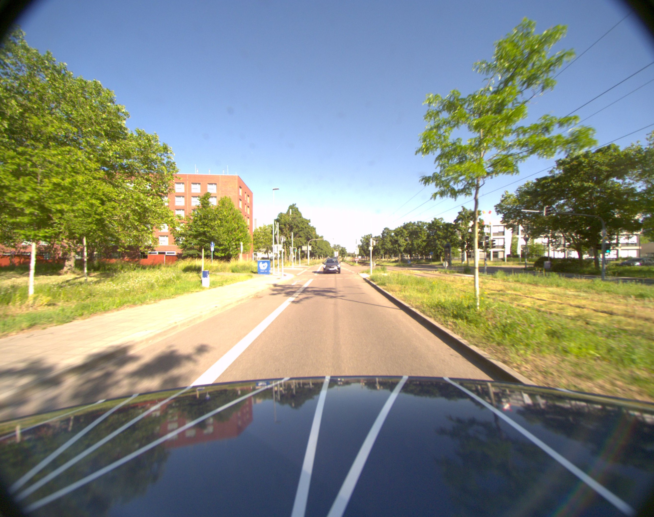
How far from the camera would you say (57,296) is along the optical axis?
808 centimetres

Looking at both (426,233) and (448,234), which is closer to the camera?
(448,234)

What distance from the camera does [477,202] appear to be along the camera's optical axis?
507 cm

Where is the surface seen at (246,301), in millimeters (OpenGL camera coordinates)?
(-3434, -1705, -9626)

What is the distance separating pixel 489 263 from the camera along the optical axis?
46.5m

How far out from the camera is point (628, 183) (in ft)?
82.8

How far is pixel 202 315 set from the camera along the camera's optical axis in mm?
6845

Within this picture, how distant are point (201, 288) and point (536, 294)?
14.8m

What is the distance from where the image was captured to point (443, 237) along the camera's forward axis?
58.4 metres

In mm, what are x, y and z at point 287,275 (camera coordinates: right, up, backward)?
(-4107, -1417, -23069)

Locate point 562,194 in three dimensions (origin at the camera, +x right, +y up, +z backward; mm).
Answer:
(26296, 7521, -25765)

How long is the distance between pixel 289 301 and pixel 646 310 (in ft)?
34.3

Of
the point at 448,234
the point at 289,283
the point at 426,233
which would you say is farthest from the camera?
the point at 426,233

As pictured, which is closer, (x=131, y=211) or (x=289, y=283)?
(x=289, y=283)

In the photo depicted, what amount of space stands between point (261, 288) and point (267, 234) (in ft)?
215

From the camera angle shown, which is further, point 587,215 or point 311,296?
point 587,215

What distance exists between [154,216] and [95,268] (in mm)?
12182

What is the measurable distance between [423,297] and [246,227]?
137 ft

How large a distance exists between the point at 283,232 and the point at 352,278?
30.6 metres

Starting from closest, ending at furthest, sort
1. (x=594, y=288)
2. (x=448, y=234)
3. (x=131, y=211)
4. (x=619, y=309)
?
(x=619, y=309)
(x=594, y=288)
(x=131, y=211)
(x=448, y=234)

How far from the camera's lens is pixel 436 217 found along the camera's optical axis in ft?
187

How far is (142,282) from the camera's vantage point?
11192 millimetres

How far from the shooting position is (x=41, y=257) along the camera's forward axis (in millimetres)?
40911
